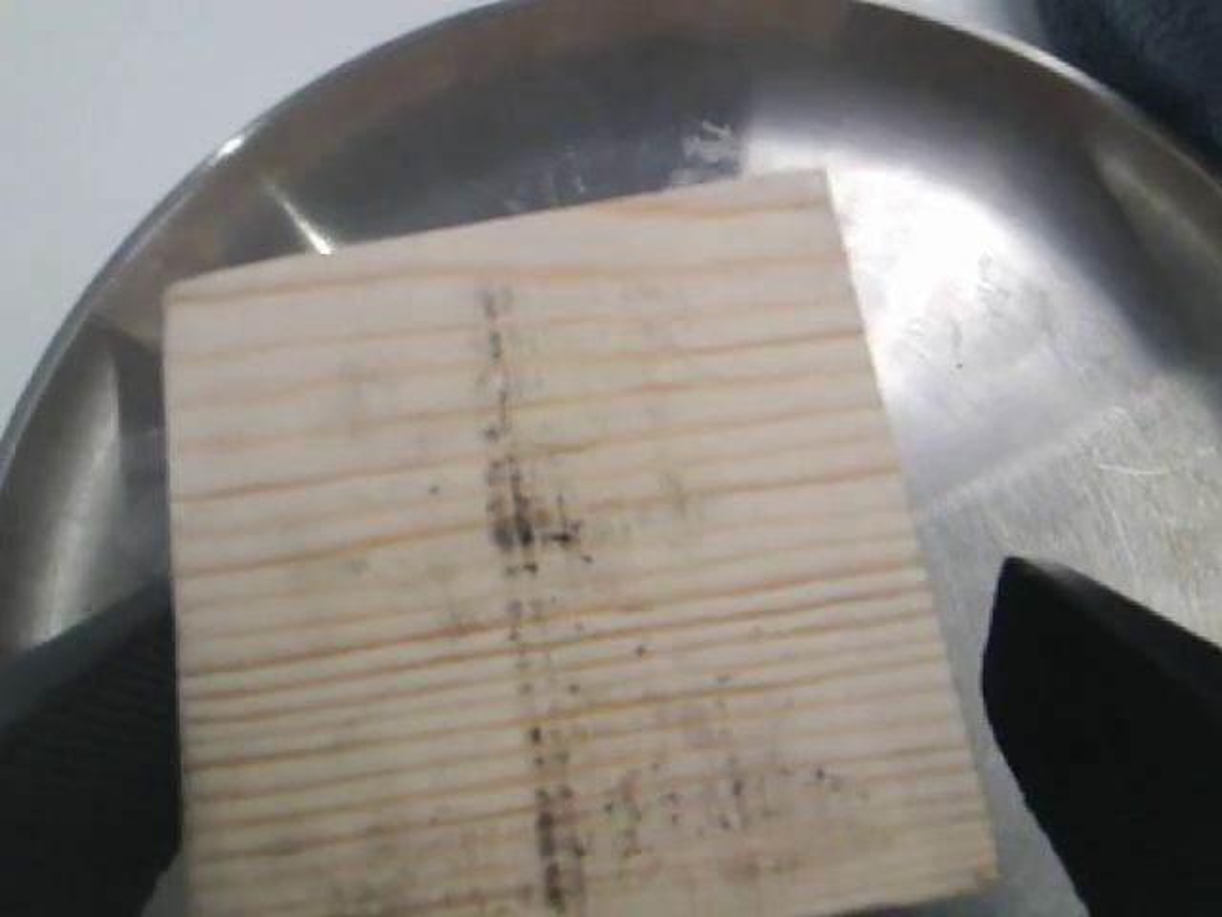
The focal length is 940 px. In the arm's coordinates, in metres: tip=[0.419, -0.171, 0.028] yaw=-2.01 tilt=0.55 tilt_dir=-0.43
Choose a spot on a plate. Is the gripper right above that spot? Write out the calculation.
Plate: at (1033, 237)
Going straight down, the gripper lands at: (620, 666)
Gap right in the picture: about 0.083 m
Gap up in the picture: about 0.079 m
Picture right, in the arm's axes = (cos(yaw), sin(yaw)) = (cos(-2.01), sin(-2.01)) = (-0.425, -0.905)
Picture up, in the arm's axes = (-sin(yaw), cos(yaw)) = (0.905, -0.425)
Move = gap right * picture right + gap up * picture up = 0.083 * (-0.425, -0.905) + 0.079 * (0.905, -0.425) = (0.036, -0.109) m
New position = tip + move = (0.419, -0.171) + (0.036, -0.109) = (0.455, -0.280) m
Distance to move = sqrt(0.036^2 + (-0.109)^2) = 0.115 m
Lined up (within 0.02 m)? 0.115 >= 0.02, so no
